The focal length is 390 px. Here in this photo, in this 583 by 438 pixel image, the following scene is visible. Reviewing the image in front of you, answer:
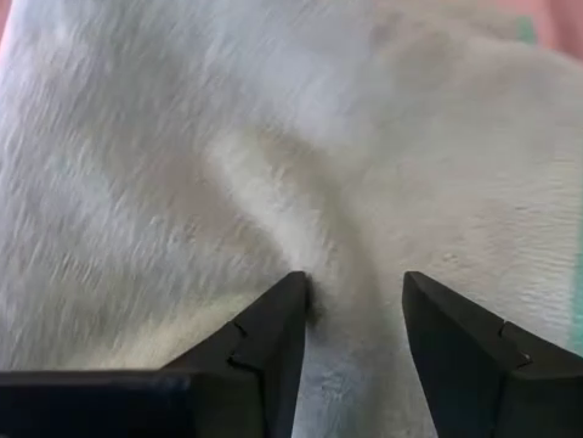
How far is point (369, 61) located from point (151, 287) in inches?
4.11

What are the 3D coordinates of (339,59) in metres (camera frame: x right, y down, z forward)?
(0.017, -0.056, 0.138)

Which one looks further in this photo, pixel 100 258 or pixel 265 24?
pixel 265 24

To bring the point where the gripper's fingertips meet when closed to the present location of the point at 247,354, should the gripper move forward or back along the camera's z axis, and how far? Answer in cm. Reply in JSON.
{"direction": "back", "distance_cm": 4.6}

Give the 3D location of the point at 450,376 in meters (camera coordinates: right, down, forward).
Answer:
(0.031, 0.031, 0.074)

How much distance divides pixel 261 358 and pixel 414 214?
0.084 meters

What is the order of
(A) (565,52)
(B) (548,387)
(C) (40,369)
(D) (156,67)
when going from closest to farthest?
(B) (548,387) → (C) (40,369) → (D) (156,67) → (A) (565,52)

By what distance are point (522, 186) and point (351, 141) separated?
63 mm

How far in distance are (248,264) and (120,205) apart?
4.2cm

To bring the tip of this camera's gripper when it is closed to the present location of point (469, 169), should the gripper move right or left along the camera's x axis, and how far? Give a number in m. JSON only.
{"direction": "right", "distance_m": 0.043}

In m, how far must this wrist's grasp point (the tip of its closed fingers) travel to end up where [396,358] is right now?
0.025

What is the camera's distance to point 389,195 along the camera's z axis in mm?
130

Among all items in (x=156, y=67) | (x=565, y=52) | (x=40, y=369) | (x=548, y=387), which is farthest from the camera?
(x=565, y=52)

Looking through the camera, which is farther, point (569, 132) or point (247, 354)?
point (569, 132)

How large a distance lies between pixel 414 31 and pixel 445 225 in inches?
2.93

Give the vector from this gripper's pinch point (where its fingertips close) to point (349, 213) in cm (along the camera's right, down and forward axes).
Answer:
(-0.1, -2.2, 1.8)

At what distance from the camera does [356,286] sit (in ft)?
0.386

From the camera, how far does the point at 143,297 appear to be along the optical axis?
115mm

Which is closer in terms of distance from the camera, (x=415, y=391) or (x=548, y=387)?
(x=548, y=387)

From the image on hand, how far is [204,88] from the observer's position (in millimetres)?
133

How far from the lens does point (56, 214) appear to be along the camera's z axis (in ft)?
0.386

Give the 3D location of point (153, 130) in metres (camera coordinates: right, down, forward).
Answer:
(-0.044, -0.028, 0.129)

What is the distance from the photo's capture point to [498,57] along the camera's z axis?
0.468 feet

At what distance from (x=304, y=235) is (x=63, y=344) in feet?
0.236

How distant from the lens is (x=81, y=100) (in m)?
0.127

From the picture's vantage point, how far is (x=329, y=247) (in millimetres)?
119

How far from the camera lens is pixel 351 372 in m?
0.111
